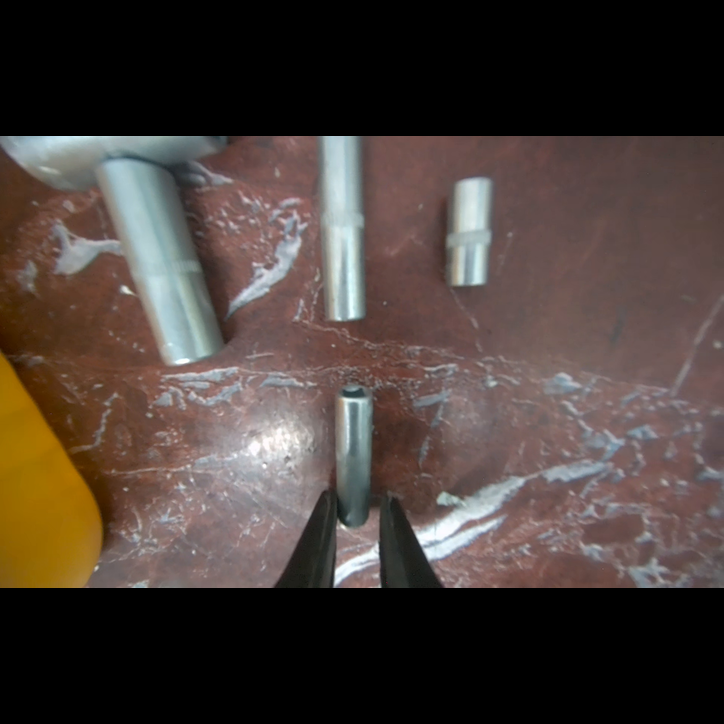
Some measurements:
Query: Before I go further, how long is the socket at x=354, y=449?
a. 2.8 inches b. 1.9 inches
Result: b
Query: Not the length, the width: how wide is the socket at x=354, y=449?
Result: 0.5 inches
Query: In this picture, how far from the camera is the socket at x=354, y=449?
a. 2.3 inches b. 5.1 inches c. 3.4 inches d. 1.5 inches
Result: c
